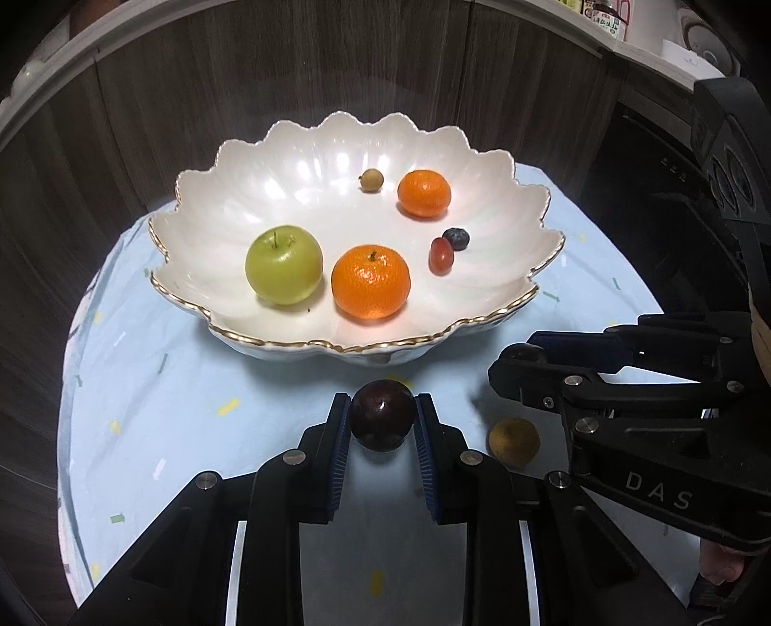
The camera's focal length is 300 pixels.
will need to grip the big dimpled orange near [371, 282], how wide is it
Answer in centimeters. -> 4.6 centimeters.
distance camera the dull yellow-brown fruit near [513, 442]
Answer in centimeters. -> 13.5 centimeters.
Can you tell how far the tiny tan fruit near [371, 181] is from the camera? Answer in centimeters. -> 25.6 centimeters.
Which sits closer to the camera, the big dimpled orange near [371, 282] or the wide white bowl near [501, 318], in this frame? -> The wide white bowl.
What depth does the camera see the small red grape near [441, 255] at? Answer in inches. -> 8.0 inches.
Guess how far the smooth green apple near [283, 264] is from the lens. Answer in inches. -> 6.2 inches.
